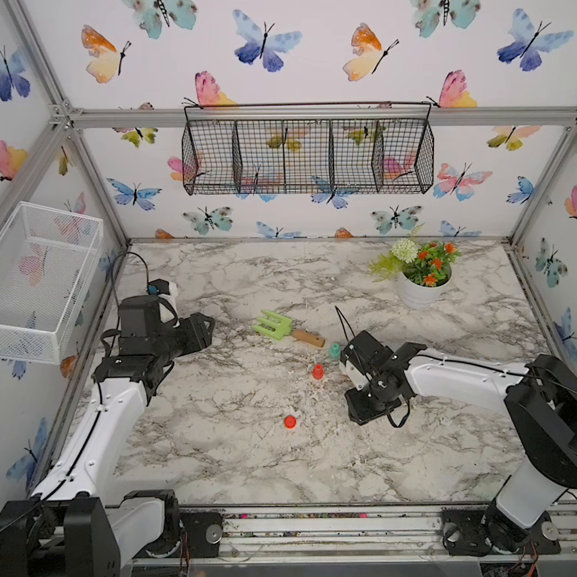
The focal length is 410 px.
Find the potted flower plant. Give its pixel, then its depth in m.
(421, 270), 0.993 m
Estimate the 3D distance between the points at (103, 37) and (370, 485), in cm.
104.8
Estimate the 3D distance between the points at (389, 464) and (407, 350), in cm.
30.2
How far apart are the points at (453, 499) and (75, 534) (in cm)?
67.8
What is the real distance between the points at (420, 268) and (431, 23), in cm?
51.5
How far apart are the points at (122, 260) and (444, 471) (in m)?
1.023
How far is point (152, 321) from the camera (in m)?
0.657
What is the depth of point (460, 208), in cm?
118.9
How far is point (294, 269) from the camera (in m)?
1.162
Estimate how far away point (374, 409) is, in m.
0.792
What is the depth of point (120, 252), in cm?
126.5
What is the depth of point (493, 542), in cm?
71.9
